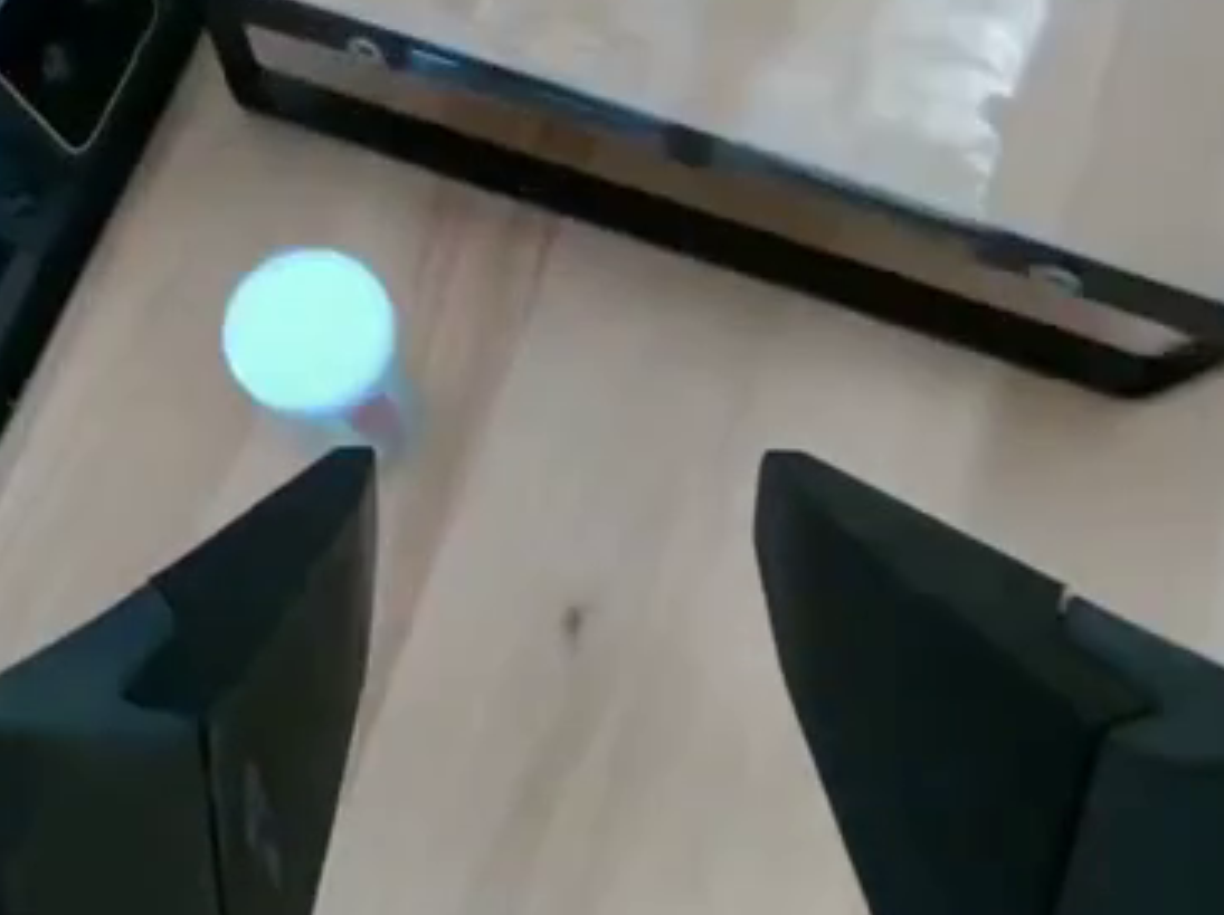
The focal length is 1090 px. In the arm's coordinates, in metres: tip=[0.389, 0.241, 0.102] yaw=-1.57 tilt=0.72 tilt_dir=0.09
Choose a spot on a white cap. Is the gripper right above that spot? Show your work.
White cap: pixel (313, 326)
Spot straight below the gripper: (561, 629)
Offset right in the picture ≈ -0.037 m
Offset up in the picture ≈ 0.039 m
Picture right, in the arm's axes = (cos(yaw), sin(yaw)) = (cos(-1.57), sin(-1.57)) = (0.001, -1.000)
Picture up, in the arm's axes = (-sin(yaw), cos(yaw)) = (1.000, 0.001)
Move = offset right · picture right + offset up · picture up = -0.037 · (0.001, -1.000) + 0.039 · (1.000, 0.001) = (0.039, 0.037) m
New position = tip + move = (0.389, 0.241) + (0.039, 0.037) = (0.428, 0.278) m
Length of the move = √(0.039² + 0.037²) = 0.054 m
Lined up (within 0.02 m)? 0.054 ≥ 0.02, so no
